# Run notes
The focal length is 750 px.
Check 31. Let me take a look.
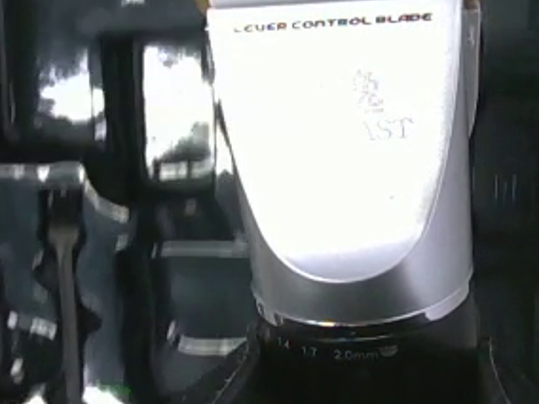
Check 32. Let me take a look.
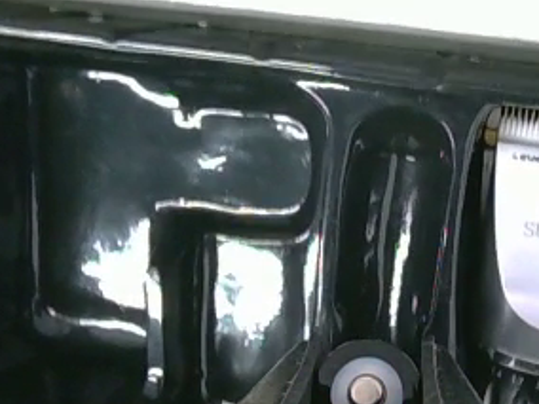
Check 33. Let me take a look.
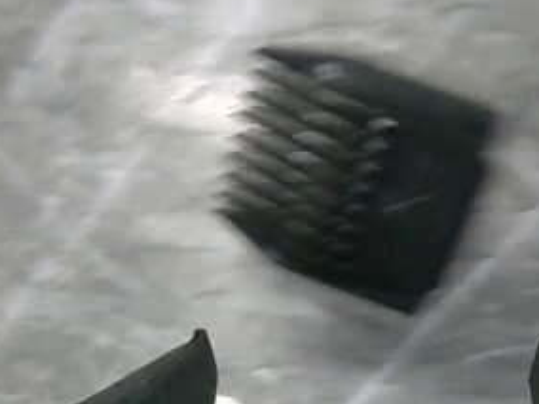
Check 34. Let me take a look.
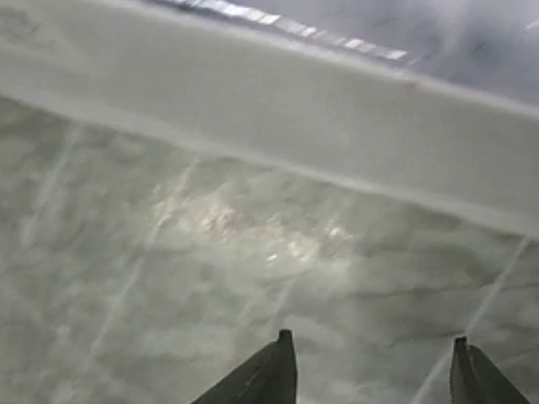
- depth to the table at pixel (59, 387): 21.0 centimeters
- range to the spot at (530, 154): 11.1 centimeters
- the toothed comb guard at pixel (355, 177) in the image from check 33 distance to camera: 15.8 centimeters
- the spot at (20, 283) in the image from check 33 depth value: 20.0 centimeters
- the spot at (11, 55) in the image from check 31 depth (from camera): 29.2 centimeters
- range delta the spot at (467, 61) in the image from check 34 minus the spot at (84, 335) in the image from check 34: -10.5 centimeters
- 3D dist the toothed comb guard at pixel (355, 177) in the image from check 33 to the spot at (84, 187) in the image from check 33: 6.7 centimeters
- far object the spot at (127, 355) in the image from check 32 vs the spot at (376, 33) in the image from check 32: The spot at (127, 355) in the image from check 32
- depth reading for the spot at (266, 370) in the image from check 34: 12.5 centimeters
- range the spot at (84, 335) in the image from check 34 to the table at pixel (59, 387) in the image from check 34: 1.9 centimeters
